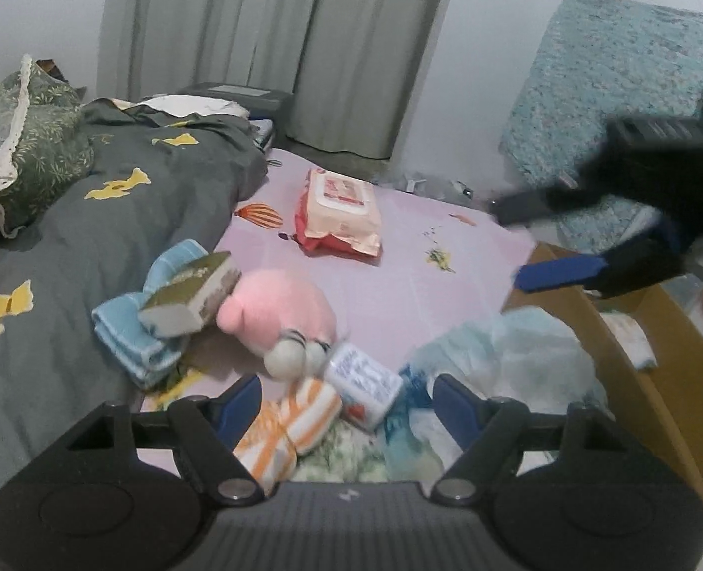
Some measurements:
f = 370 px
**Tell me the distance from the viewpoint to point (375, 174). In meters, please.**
Looks like 2.259m.

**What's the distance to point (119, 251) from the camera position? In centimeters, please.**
Looks like 28.9cm.

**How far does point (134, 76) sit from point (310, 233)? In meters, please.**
roughly 2.824m

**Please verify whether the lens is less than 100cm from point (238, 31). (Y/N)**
N

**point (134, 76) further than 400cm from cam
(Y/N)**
N

